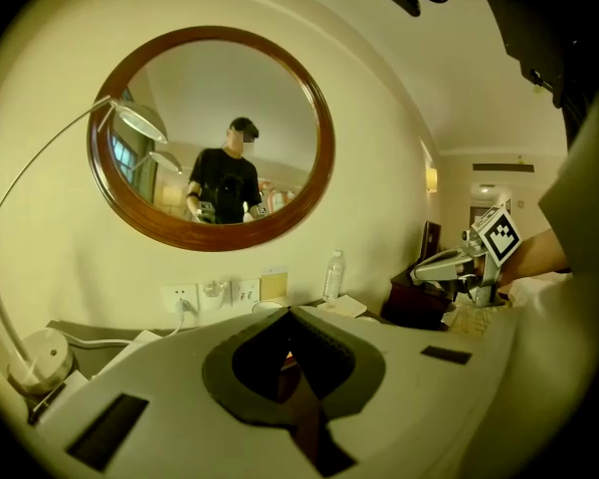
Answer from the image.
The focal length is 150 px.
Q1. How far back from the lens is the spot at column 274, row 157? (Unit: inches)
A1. Close to 17.0 in.

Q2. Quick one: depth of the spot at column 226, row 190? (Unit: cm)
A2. Approximately 36.6 cm.

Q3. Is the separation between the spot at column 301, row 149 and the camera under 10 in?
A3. Nope.

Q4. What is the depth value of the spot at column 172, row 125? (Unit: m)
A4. I'd say 0.252 m.

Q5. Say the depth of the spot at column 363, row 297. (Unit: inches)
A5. The camera is 36.0 in from the spot at column 363, row 297.

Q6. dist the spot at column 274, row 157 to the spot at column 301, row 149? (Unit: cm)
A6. I get 11.4 cm.

